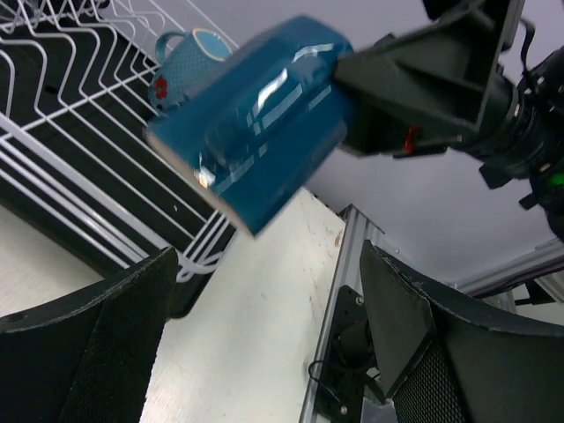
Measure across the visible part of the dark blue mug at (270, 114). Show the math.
Real span ≈ 7.0 cm
Endpoints: (221, 65), (320, 164)
Apparent span = √((320 − 221)² + (164 − 65)²) = 140 px
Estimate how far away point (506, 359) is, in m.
0.07
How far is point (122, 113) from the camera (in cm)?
41.4
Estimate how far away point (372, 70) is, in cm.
17.3
